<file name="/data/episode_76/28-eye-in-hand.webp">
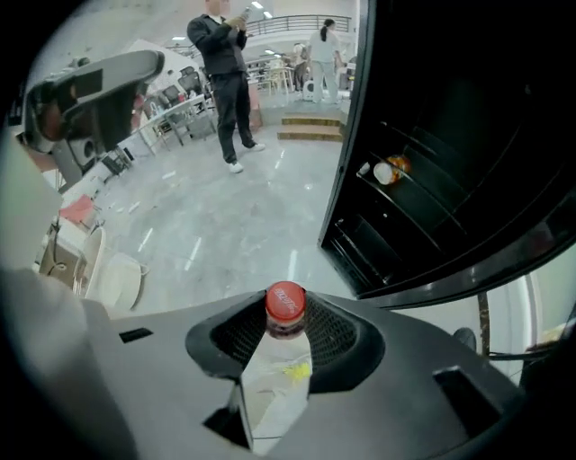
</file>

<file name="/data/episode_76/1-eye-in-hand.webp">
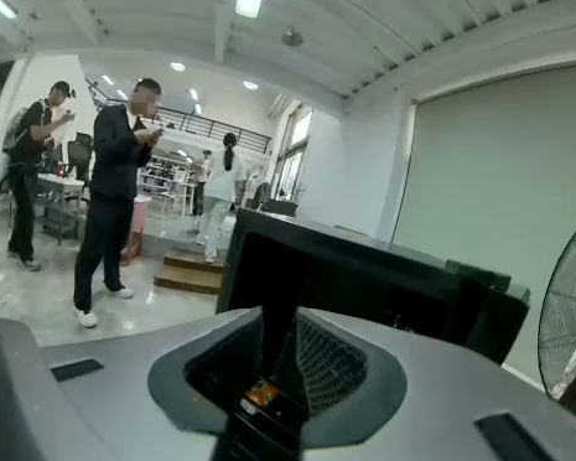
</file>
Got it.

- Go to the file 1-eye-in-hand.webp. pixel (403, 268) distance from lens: 198 millimeters
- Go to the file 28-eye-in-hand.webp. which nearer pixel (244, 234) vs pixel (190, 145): pixel (244, 234)
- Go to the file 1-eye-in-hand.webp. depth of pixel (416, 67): 1300 millimeters
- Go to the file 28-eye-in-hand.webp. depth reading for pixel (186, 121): 2017 millimeters
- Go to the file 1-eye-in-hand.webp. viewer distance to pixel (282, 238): 276 millimeters
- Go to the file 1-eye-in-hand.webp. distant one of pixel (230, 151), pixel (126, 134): pixel (230, 151)
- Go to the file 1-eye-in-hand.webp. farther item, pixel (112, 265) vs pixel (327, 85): pixel (327, 85)
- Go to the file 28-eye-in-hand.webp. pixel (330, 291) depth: 649 millimeters
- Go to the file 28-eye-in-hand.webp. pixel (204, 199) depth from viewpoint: 1093 millimeters
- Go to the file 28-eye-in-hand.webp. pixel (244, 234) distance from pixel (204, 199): 596 millimeters
